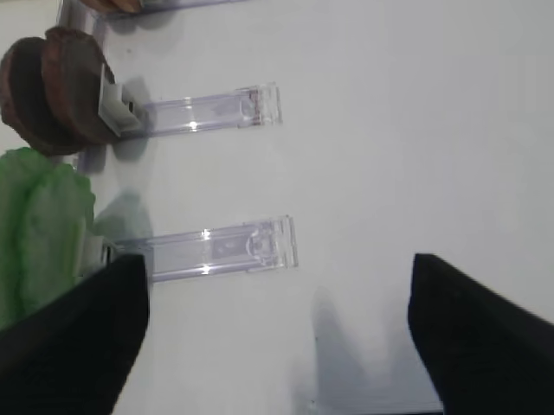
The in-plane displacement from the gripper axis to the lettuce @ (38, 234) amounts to 130mm to the left and 37mm down.
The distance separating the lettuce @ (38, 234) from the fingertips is 170mm.
